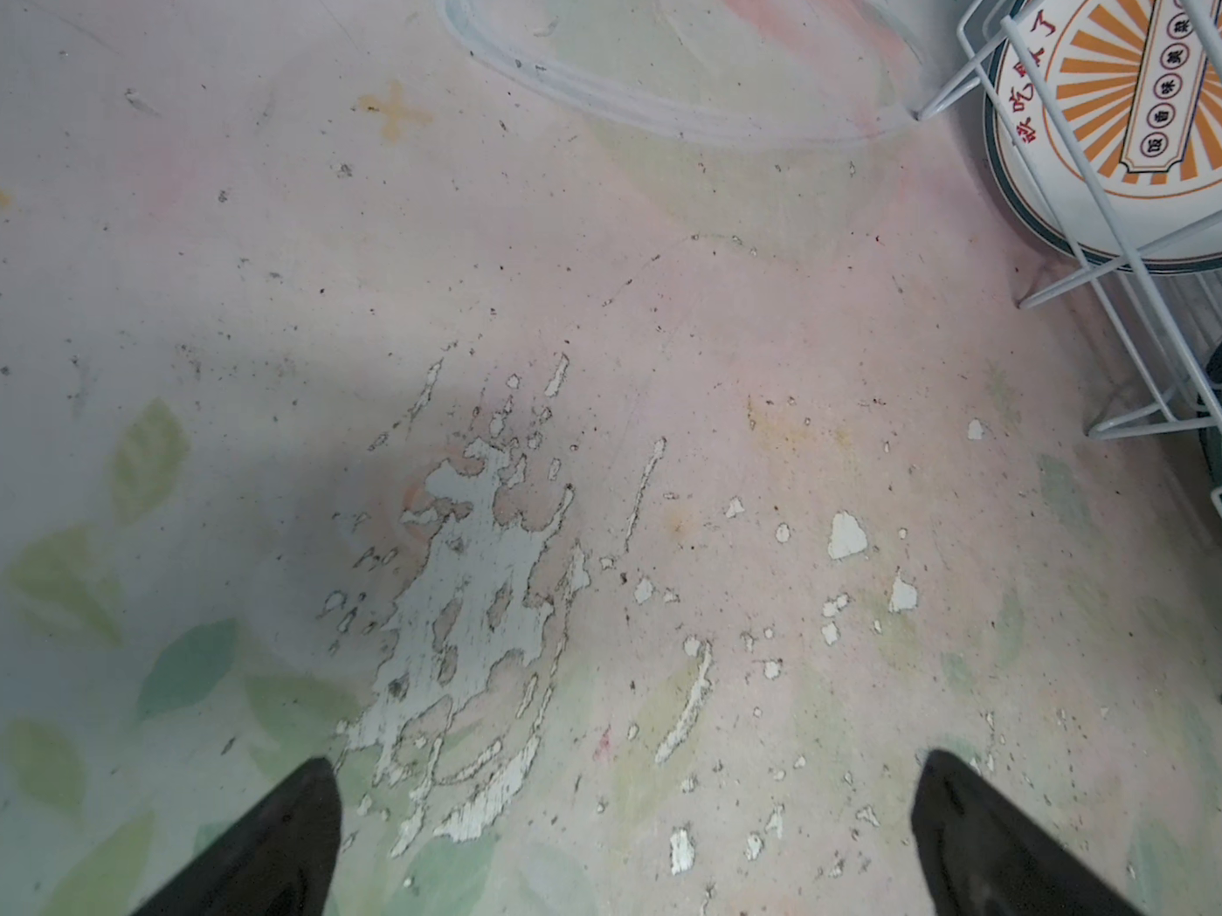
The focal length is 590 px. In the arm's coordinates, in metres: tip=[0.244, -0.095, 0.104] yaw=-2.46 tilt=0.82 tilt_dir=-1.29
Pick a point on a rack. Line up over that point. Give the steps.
Rack: at (1151, 249)
Going straight down, the gripper lands at: (492, 702)
Error right in the picture ≈ 0.297 m
Error up in the picture ≈ 0.183 m
Picture right, in the arm's axes = (cos(yaw), sin(yaw)) = (cos(-2.46), sin(-2.46)) = (-0.777, -0.630)
Picture up, in the arm's axes = (-sin(yaw), cos(yaw)) = (0.630, -0.777)
Move = error right * picture right + error up * picture up = 0.297 * (-0.777, -0.630) + 0.183 * (0.630, -0.777) = (-0.115, -0.329) m
New position = tip + move = (0.244, -0.095) + (-0.115, -0.329) = (0.129, -0.424) m
Distance to move = sqrt((-0.115)^2 + (-0.329)^2) = 0.349 m
Already lined up (within 0.02 m)? 0.349 >= 0.02, so no
